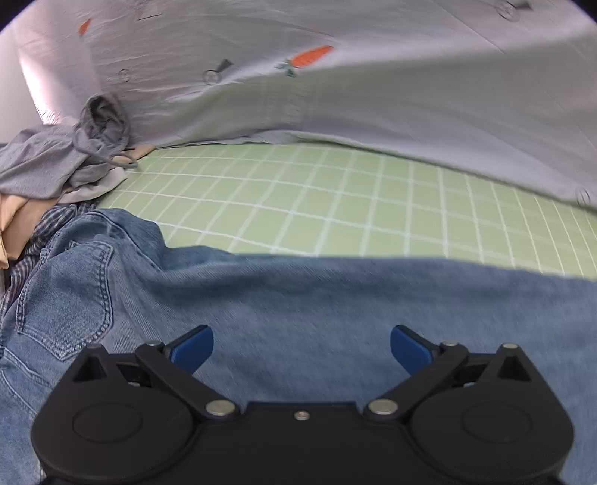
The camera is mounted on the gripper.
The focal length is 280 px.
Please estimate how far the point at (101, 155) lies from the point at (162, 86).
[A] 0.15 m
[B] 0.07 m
A
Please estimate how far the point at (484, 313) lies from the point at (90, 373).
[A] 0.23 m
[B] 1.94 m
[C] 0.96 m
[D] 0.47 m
A
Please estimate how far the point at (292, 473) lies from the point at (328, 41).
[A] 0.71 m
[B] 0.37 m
B
